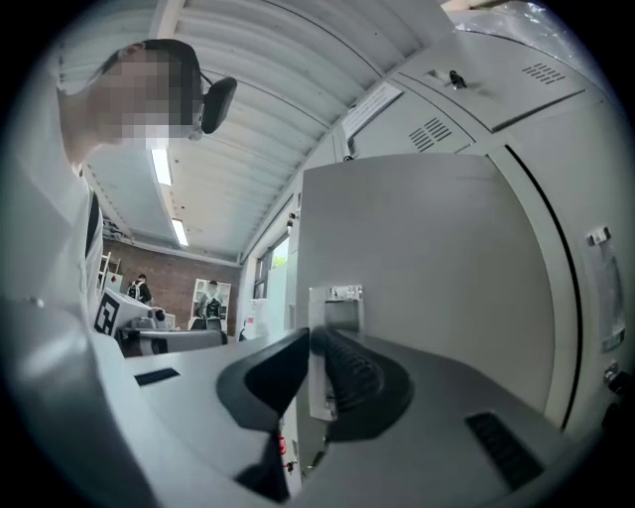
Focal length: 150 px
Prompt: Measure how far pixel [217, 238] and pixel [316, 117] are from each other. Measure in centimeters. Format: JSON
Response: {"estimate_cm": 345}

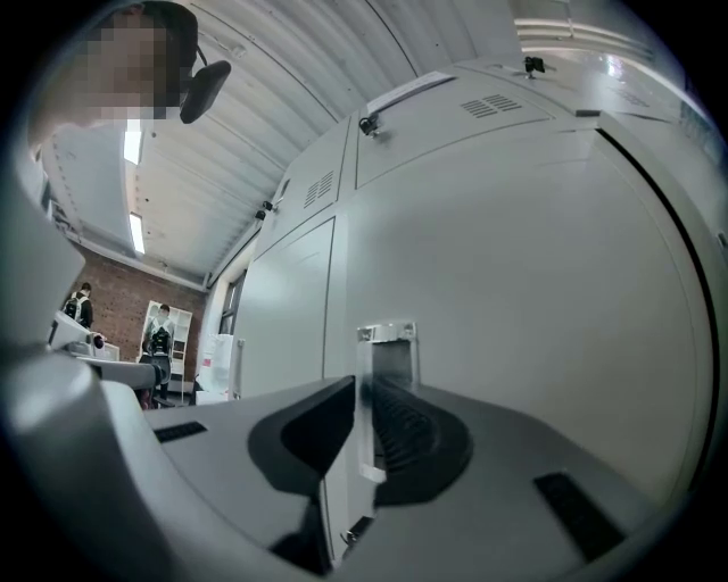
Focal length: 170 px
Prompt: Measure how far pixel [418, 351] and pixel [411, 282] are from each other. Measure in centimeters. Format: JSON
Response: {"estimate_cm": 5}

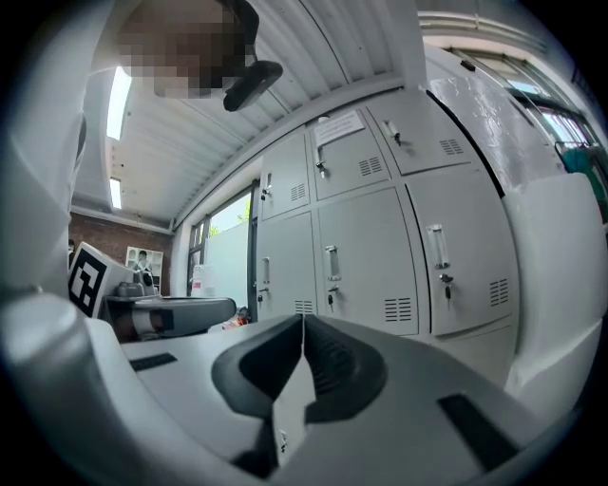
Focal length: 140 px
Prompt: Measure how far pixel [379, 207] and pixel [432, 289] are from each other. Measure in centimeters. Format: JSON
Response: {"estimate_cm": 27}

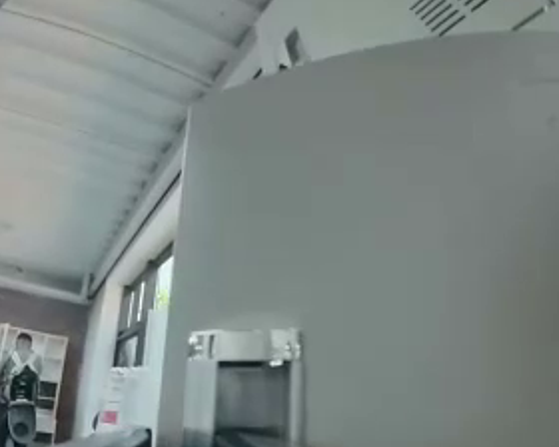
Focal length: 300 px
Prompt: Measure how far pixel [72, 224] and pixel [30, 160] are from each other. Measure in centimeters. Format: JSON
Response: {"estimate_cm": 99}

